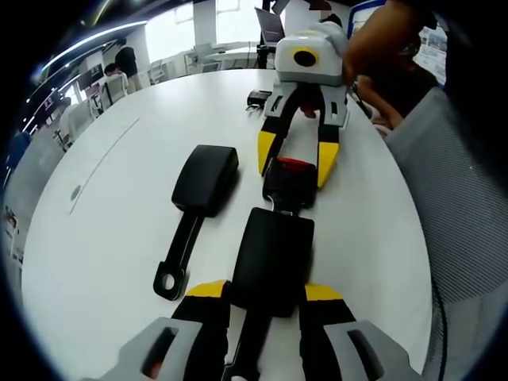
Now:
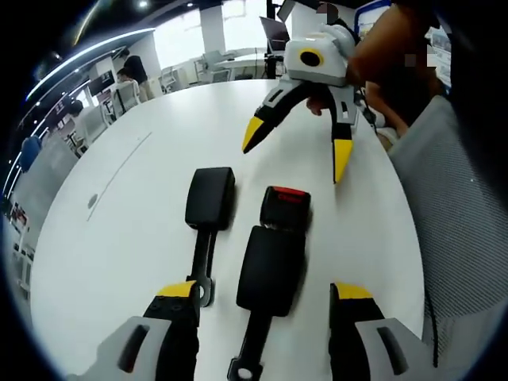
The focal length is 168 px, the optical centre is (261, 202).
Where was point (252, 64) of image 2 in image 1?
[244, 57]
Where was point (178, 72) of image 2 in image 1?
[168, 66]
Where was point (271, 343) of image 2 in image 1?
[273, 345]
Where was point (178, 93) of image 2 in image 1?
[167, 82]
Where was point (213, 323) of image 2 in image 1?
hidden
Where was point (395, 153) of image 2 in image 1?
[391, 141]
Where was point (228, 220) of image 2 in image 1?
[220, 205]
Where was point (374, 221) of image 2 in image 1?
[375, 208]
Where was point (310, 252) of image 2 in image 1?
[312, 240]
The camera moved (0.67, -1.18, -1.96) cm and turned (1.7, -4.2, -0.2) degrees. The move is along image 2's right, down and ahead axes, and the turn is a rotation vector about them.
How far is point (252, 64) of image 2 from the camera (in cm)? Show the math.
Same point in image 1: (244, 57)
Lens distortion: too large to triangulate
Depth: about 138.4 cm
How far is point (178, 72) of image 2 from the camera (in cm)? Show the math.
Same point in image 1: (168, 66)
Lens distortion: too large to triangulate
Depth: about 296.1 cm
